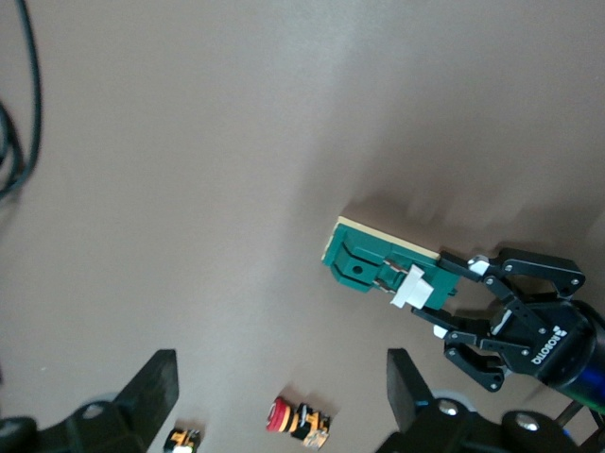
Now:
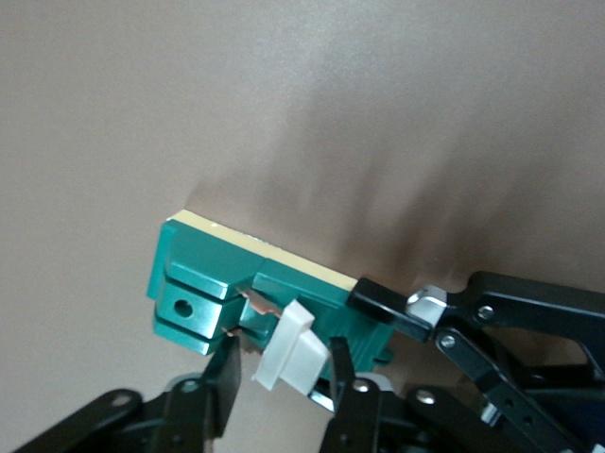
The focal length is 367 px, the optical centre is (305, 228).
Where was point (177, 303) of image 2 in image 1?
[354, 267]
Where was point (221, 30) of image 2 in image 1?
[372, 123]
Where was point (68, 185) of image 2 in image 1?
[269, 202]
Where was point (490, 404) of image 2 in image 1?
[508, 309]
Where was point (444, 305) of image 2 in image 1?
[488, 264]
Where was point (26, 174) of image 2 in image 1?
[243, 195]
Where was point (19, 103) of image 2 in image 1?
[245, 157]
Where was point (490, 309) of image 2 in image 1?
[510, 266]
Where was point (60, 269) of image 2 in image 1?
[256, 248]
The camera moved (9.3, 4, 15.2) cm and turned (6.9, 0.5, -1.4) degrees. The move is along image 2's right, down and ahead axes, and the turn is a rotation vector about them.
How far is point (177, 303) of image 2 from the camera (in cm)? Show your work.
In image 1: (354, 267)
Lens distortion: small
With the camera's turn undone = (354, 267) rotated by (-6.9, -0.5, 1.4) degrees = (350, 314)
Shift in x = 350 − 177 = 173 px
Pixels from centre = 350 − 305 = 45 px
Depth = (focal length × move right − pixels from centre × move ahead) ÷ shift = (367 × 9.3 − 45 × 15.2) ÷ 173 = (3413.1 − 684) ÷ 173 = 2729.1 ÷ 173 = 15.8 cm
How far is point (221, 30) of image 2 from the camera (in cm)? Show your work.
In image 1: (372, 123)
Lens distortion: small
With the camera's turn undone = (372, 123) rotated by (-6.9, -0.5, 1.4) degrees = (369, 171)
Shift in x = 369 − 221 = 148 px
Pixels from centre = 369 − 305 = 64 px
Depth = (focal length × move right − pixels from centre × move ahead) ÷ shift = (367 × 9.3 − 64 × 15.2) ÷ 148 = (3413.1 − 972.8) ÷ 148 = 2440.3 ÷ 148 = 16.5 cm
